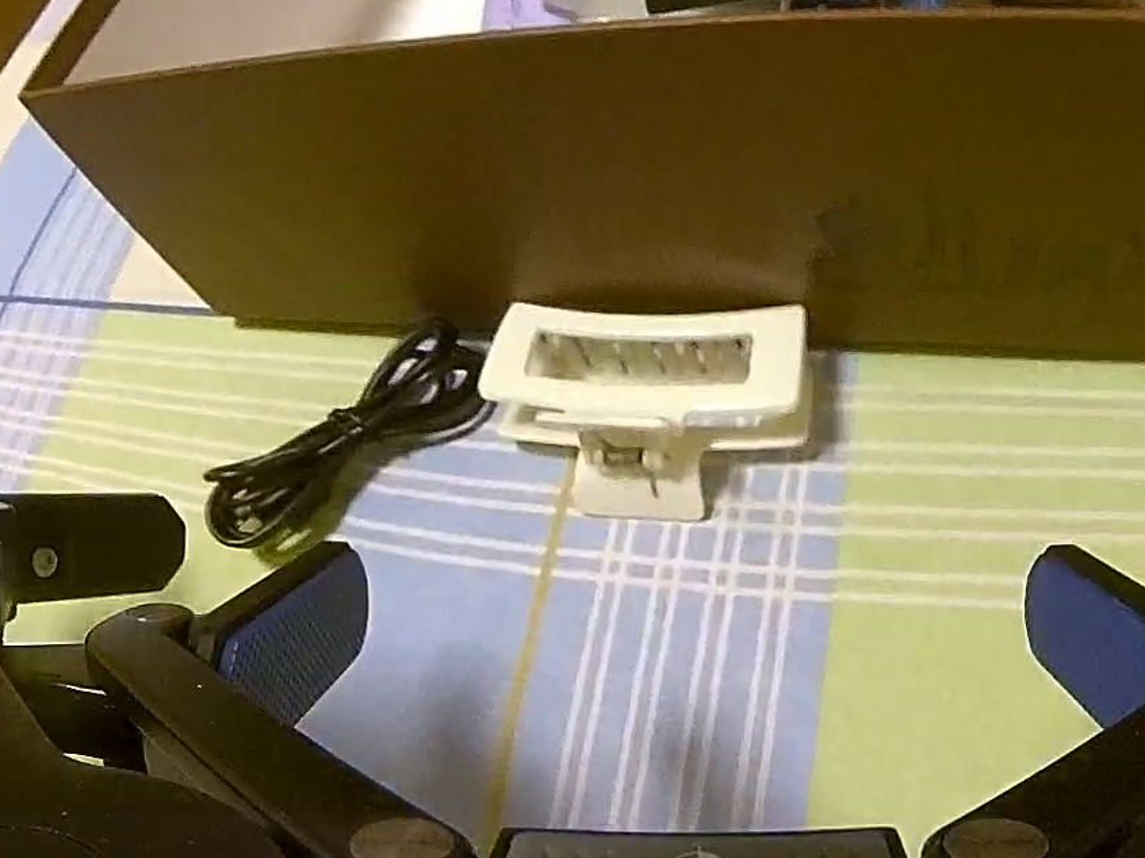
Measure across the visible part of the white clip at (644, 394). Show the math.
Real size ≈ 5.4 cm
Edges: (644, 518), (645, 314)
Apparent size = sqrt((645 - 644)^2 + (518 - 314)^2) = 204 px
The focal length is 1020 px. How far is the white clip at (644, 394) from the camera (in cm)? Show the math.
Depth = focal length * real size / apparent size = 1020 * 5.4 / 204 = 27.0 cm
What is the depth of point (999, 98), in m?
0.185
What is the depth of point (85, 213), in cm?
39.2
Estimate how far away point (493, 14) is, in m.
0.367
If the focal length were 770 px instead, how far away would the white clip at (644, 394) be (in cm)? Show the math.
Depth = focal length * real size / apparent size = 770 * 5.4 / 204 = 20.4 cm
